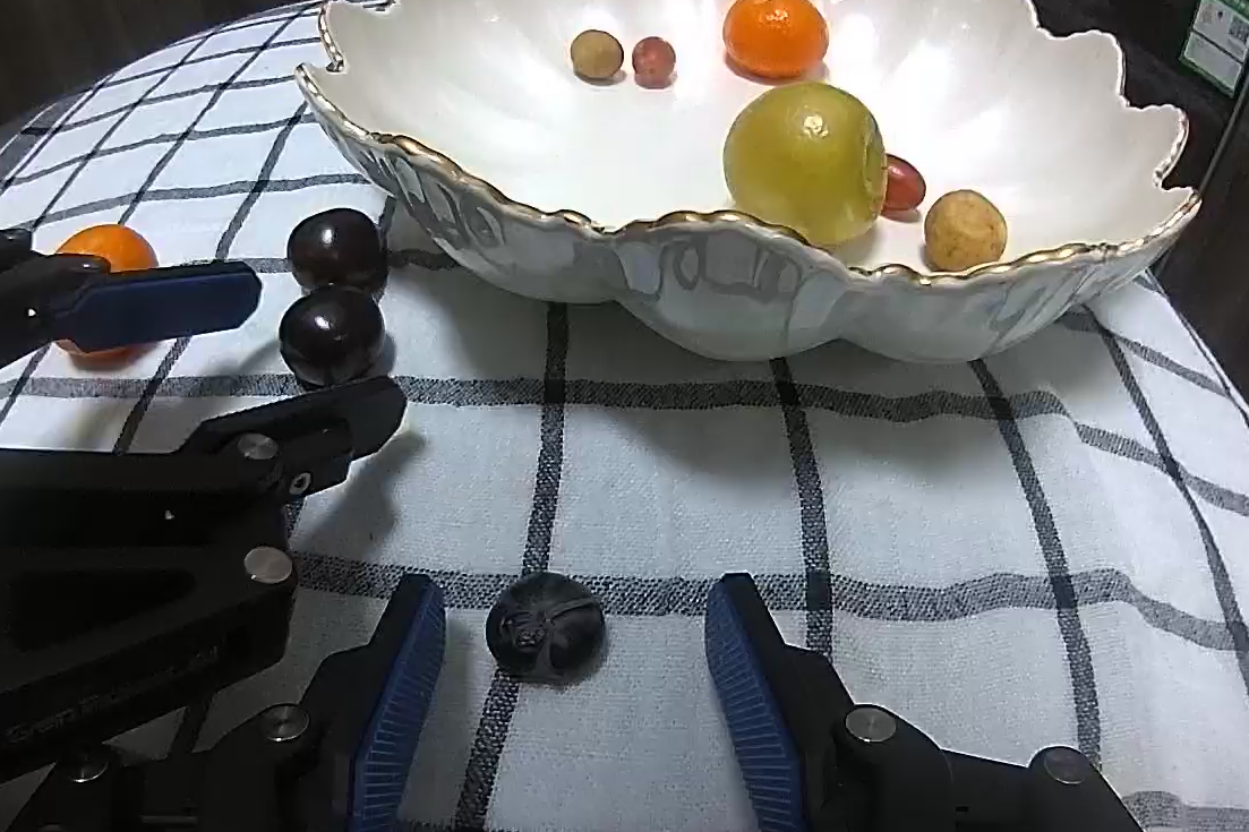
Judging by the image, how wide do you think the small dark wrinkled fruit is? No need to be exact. roughly 2 cm
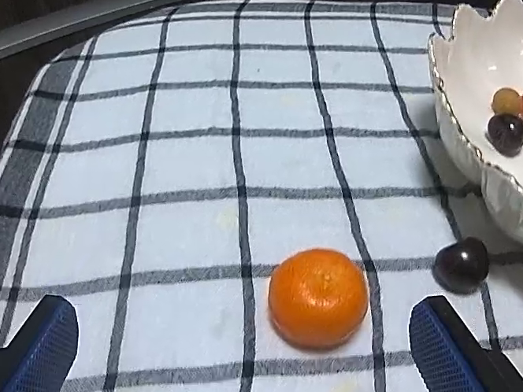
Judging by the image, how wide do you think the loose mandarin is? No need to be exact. roughly 4 cm
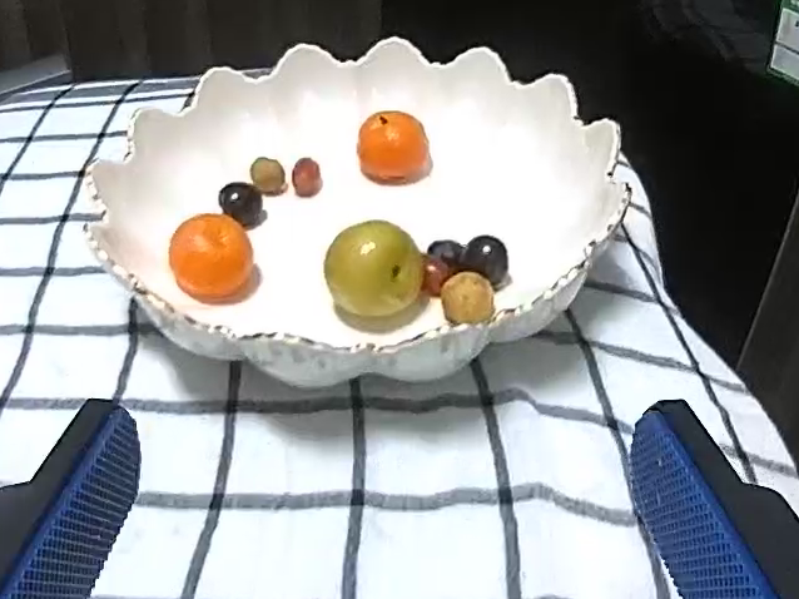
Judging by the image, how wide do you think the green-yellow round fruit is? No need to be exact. roughly 5 cm
